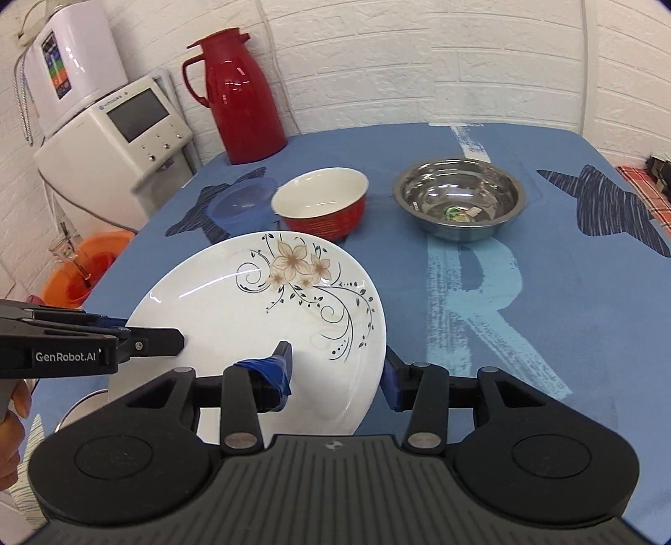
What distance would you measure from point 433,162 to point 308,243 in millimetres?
255

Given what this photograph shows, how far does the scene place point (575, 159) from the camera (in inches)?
15.75

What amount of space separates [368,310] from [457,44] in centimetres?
60.8

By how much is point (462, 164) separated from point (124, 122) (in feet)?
2.21

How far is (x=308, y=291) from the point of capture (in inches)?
6.70

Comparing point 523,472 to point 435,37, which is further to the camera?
point 435,37

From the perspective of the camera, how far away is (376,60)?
52.5 cm

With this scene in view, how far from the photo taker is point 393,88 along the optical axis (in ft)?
1.85

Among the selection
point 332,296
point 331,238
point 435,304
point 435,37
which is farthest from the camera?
point 435,37

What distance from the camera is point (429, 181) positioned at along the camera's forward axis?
0.35 meters

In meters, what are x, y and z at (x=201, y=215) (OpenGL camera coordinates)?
(-0.224, 0.097, -0.486)

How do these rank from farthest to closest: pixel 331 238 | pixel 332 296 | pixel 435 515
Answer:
pixel 331 238, pixel 332 296, pixel 435 515

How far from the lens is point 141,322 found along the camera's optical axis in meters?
0.18

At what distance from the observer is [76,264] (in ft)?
2.00

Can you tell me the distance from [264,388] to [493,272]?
0.846 ft

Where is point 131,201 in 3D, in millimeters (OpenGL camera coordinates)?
(-480, 170, -612)

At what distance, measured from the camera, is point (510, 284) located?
26.2cm

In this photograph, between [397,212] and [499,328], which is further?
[397,212]

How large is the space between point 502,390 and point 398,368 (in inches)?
1.43

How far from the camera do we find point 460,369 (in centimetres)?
21.8

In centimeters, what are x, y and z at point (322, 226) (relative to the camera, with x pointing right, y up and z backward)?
(-1.3, 4.8, -31.8)

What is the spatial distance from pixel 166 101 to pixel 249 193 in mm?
483

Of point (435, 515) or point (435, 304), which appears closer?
point (435, 515)
